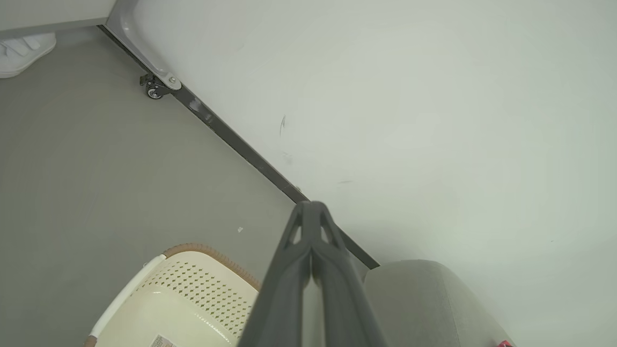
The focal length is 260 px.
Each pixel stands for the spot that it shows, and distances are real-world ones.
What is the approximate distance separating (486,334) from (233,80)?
2.728 feet

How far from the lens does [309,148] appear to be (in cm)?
74.6

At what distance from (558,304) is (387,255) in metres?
0.74

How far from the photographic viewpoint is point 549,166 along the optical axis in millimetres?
652

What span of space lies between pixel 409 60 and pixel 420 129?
17.5cm

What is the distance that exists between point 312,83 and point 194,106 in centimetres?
33.2

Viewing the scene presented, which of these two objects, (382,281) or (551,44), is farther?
(382,281)

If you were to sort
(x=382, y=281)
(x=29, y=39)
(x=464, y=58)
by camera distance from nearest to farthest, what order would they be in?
(x=29, y=39) < (x=464, y=58) < (x=382, y=281)

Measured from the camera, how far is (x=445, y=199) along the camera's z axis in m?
0.77

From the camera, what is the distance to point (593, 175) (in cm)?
64.0

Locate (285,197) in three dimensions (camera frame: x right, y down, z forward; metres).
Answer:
(-0.072, 0.076, 0.849)

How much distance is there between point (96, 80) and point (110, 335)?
19.86 inches

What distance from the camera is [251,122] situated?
2.388 feet

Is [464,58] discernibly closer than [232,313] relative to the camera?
No

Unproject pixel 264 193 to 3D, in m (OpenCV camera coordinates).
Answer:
(-0.130, 0.060, 0.782)

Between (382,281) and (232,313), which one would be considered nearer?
(232,313)

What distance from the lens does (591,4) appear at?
1.475 ft

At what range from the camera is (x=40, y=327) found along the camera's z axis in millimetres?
323

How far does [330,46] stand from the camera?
0.58 metres

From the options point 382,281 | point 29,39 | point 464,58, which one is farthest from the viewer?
point 382,281

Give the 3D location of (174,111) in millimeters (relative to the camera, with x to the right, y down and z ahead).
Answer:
(-344, -159, 679)

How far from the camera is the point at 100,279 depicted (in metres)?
0.40

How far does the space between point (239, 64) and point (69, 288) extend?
21.15 inches
